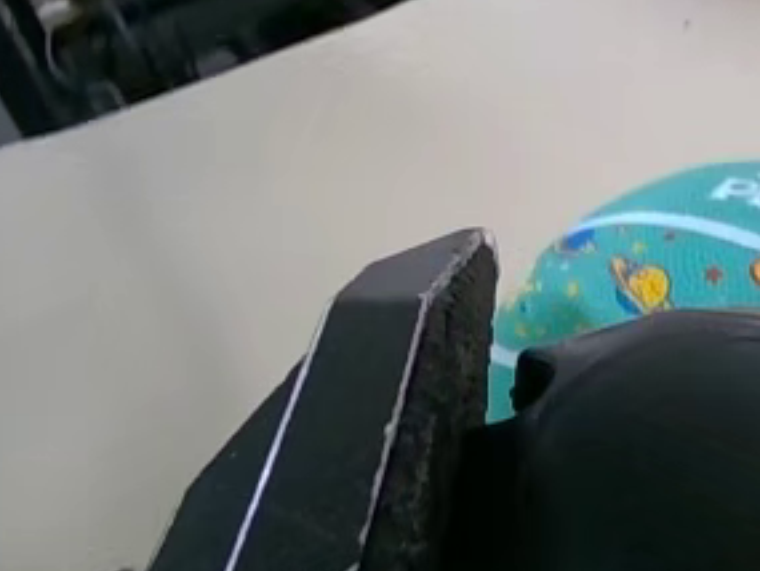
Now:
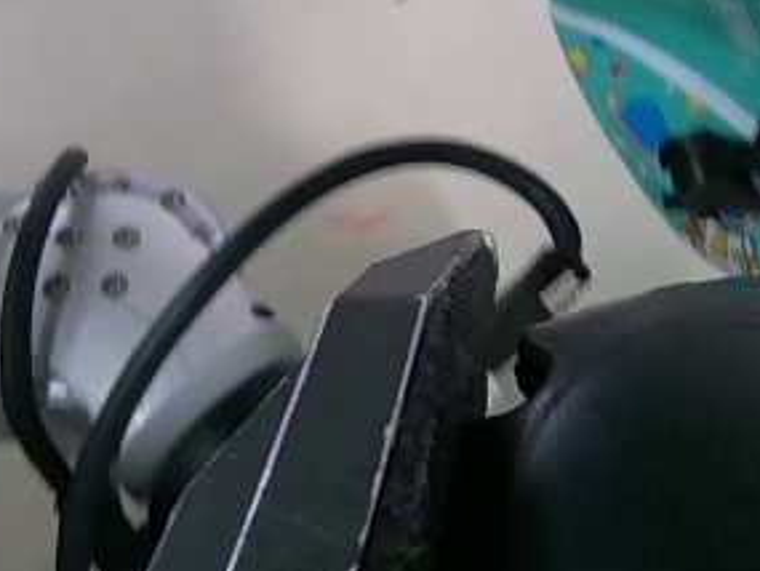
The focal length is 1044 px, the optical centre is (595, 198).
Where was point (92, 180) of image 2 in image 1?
out of view
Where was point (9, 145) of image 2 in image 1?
[40, 531]
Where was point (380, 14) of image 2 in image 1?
hidden
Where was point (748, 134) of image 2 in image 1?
out of view
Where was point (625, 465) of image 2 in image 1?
on the gripper
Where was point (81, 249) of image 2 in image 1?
out of view
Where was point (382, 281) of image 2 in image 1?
on the gripper
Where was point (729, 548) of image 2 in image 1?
on the gripper
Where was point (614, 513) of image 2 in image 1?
on the gripper
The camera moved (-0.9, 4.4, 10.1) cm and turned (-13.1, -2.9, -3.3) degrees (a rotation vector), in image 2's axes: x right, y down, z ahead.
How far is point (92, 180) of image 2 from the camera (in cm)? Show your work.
Match in image 1: out of view, so can't triangulate
Depth by eye ≈ 22.4 cm
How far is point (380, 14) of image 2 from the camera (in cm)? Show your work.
Match in image 1: hidden, so can't triangulate
Depth by eye ≈ 38.4 cm
